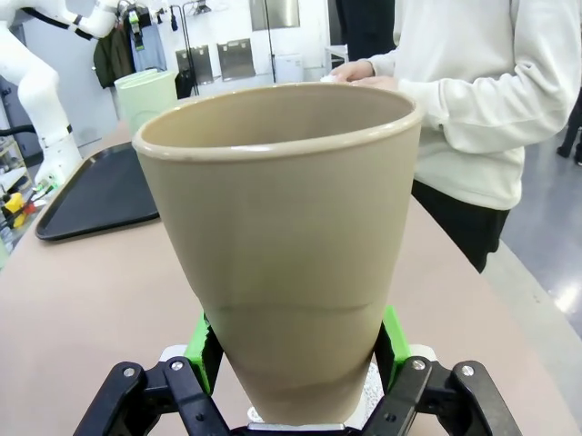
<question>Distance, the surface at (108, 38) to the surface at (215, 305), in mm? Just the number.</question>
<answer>4225</answer>
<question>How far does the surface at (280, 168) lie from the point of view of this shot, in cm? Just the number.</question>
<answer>6.3</answer>
